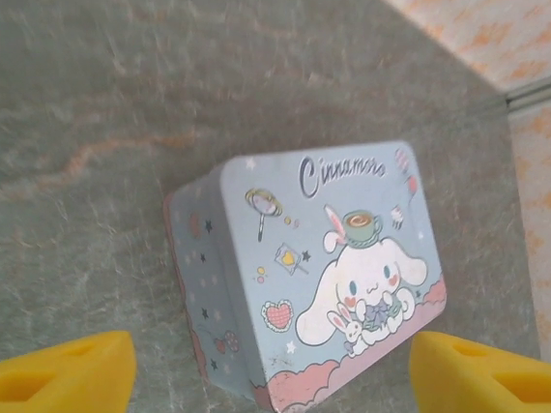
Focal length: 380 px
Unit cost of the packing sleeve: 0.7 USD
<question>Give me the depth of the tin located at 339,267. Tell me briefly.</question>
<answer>Somewhere near 8.5 inches.</answer>
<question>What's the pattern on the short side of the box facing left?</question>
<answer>Small stars and little doodles</answer>
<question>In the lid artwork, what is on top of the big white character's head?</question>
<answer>A green cup with a brown drink</answer>
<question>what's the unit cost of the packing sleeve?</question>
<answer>The packing sleeve costs 0.7 USD per unit.</answer>
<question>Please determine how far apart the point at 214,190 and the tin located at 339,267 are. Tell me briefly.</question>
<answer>Looks like 3.4 inches.</answer>
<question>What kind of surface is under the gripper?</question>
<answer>It's a grey-green, stone-like surface with brownish veins and streaks.</answer>
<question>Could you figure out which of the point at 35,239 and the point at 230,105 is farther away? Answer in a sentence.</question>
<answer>The point at 230,105 lies farther out.</answer>
